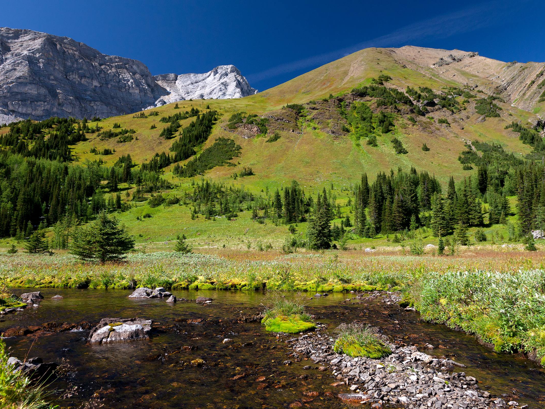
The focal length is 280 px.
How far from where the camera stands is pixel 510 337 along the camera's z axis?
412 inches

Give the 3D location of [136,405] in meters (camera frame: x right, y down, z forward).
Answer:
(-3.44, 5.11, 7.30)

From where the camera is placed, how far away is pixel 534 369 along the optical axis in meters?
9.10

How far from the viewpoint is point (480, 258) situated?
111 feet

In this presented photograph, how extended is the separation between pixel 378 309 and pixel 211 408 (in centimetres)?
1230

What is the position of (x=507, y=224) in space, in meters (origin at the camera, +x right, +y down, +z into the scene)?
(62.83, 5.39, 74.21)

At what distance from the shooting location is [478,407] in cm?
676

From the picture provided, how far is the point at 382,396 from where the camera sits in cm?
748

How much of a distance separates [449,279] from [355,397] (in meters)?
9.68

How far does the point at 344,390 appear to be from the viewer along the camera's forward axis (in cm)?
799

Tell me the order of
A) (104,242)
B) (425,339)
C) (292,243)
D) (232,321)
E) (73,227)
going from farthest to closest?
(73,227) > (292,243) > (104,242) > (232,321) > (425,339)

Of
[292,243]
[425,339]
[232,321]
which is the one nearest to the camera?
[425,339]

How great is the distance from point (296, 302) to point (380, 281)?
10.8 m

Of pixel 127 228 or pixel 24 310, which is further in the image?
pixel 127 228

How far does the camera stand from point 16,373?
17.0 ft

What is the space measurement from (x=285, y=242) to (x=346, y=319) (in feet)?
135

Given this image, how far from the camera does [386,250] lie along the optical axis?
5469 cm

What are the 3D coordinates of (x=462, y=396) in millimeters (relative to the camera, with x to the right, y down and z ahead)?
(4918, 4970, 7203)

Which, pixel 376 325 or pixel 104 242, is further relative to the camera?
pixel 104 242

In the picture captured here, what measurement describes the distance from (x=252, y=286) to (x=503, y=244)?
54022 millimetres

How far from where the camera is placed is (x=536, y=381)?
834cm

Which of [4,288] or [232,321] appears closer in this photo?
[232,321]

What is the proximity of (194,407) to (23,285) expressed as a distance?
2561cm
